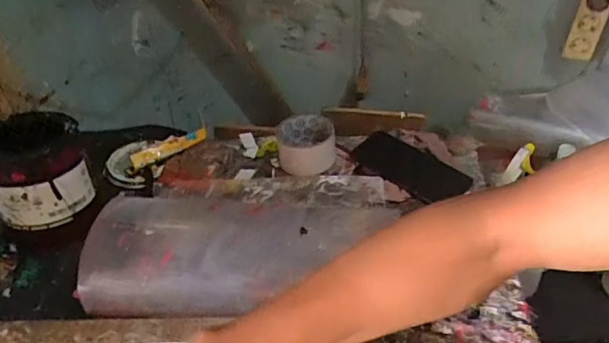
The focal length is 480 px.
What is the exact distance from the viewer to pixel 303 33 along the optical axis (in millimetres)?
959

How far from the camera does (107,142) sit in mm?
809

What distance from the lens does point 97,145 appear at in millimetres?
817

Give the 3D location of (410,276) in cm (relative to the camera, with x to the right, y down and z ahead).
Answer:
(7.5, 7.4, 33.2)

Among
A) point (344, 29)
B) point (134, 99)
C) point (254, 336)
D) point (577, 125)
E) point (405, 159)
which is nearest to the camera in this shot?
point (254, 336)

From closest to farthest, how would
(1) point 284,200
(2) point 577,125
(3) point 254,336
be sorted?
(3) point 254,336 → (1) point 284,200 → (2) point 577,125

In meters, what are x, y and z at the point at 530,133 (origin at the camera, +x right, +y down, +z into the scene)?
(0.392, -0.066, 0.812)

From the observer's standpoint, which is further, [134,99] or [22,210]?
[134,99]

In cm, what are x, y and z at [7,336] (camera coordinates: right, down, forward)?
(-27.7, 15.4, 46.1)

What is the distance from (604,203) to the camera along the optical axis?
0.859ft

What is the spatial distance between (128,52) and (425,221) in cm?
89.2

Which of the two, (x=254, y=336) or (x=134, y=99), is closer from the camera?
(x=254, y=336)

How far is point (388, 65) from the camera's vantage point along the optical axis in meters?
1.01

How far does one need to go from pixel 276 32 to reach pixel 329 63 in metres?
0.14

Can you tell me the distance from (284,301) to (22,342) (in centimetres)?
28.7

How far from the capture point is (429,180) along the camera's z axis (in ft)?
2.43

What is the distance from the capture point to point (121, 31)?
3.302ft

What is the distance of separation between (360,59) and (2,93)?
0.65 m

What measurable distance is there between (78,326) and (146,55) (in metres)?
0.71

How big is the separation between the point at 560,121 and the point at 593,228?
63.2cm

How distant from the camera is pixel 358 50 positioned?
98.0 cm

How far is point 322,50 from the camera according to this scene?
3.261 feet

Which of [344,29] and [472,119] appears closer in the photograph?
[472,119]
